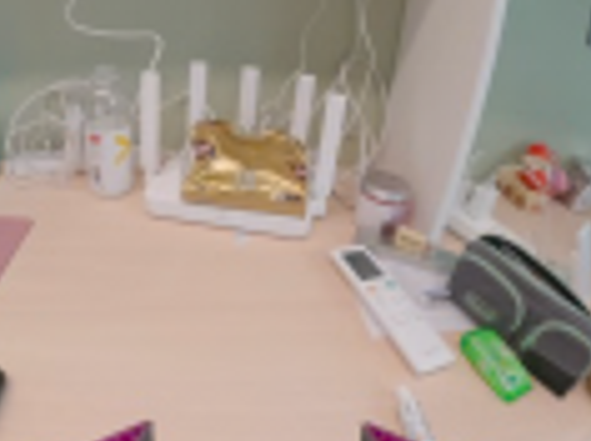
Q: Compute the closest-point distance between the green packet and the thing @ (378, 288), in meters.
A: 0.024 m
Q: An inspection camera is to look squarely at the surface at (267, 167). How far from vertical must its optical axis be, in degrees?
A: 65 degrees
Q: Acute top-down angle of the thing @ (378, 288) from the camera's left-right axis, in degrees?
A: 66 degrees
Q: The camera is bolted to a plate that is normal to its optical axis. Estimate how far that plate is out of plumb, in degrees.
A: 32 degrees
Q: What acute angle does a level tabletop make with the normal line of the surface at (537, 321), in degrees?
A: 11 degrees
